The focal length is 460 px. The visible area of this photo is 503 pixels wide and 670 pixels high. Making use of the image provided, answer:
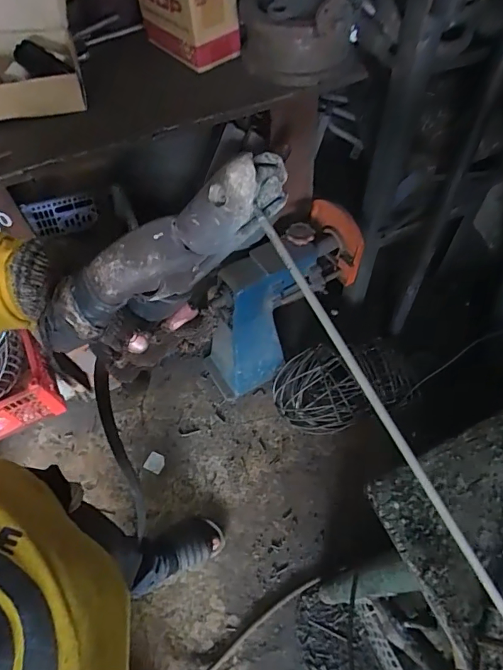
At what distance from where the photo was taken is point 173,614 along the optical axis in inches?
42.25

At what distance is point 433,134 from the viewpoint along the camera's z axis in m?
1.101

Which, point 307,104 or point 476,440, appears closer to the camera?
point 476,440

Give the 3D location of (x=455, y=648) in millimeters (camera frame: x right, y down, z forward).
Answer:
(128, 197, 287)

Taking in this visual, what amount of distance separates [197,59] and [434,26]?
1.423ft

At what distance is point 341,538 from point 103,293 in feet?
3.578

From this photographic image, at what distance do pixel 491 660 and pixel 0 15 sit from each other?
123.7cm

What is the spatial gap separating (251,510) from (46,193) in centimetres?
111.7

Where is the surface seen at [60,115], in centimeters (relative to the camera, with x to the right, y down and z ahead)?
(-34.3, -39.5, 82.4)

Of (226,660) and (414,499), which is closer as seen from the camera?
(414,499)

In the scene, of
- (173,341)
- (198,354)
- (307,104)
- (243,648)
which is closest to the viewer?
(173,341)

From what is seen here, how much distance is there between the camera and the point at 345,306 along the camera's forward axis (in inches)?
59.27

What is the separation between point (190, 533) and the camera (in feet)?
3.785

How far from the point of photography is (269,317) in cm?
118.7

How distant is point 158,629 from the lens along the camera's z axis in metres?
1.052

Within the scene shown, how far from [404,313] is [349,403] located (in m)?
0.292

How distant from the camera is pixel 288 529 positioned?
1.156m

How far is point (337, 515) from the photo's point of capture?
117.1 cm

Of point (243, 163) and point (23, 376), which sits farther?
point (23, 376)

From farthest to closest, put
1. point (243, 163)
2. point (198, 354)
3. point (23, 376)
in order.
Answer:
point (198, 354), point (23, 376), point (243, 163)

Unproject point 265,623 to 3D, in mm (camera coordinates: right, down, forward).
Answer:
(31, 662, 1053)

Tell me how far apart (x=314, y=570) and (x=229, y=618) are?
224 millimetres

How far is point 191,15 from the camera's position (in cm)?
83.9
